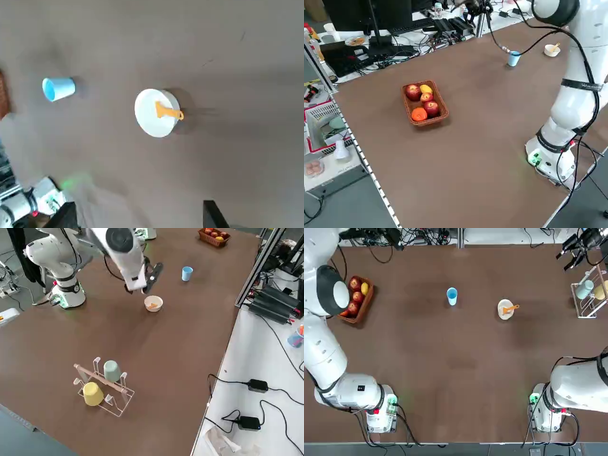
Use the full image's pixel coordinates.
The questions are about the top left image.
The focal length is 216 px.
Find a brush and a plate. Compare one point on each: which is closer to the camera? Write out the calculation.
Brush: at (169, 111), depth ≈ 48.9 cm
Plate: at (154, 113), depth ≈ 54.2 cm
Depths: 48.9 < 54.2
Closer to the camera: brush
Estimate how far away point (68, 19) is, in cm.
66.2
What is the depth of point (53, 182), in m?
1.17
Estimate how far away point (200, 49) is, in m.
0.44
